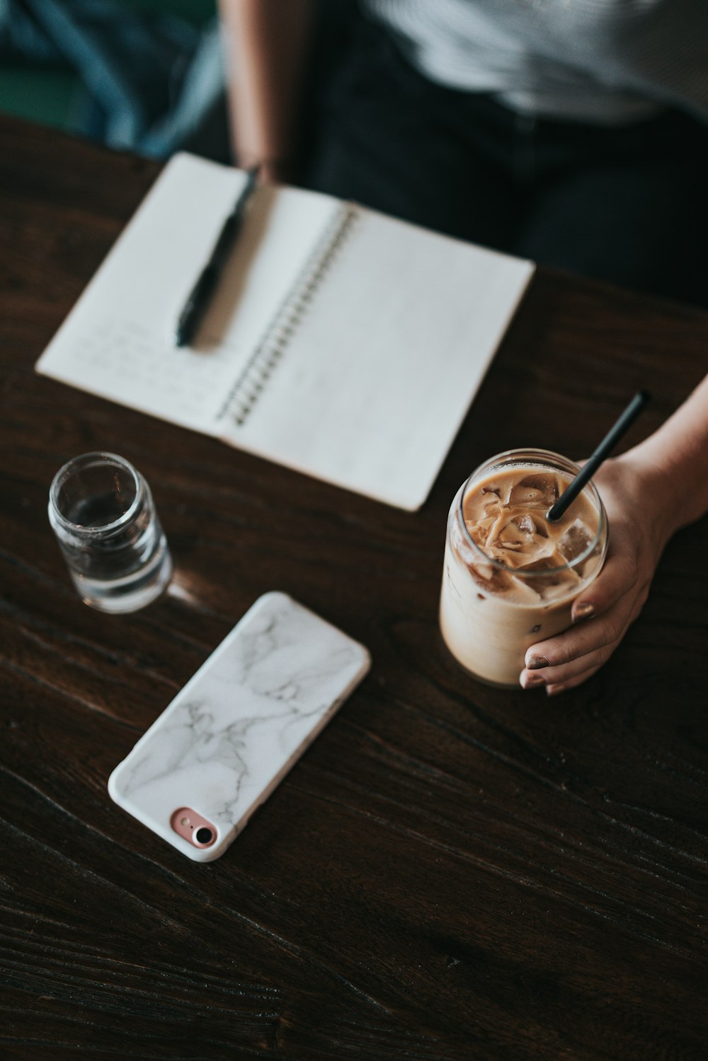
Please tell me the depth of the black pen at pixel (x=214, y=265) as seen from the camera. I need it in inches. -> Somewhere near 30.5 inches.
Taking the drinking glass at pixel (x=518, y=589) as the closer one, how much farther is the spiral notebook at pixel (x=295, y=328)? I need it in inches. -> Depth difference is 7.2 inches.
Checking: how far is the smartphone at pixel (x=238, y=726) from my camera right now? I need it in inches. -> About 25.2 inches.
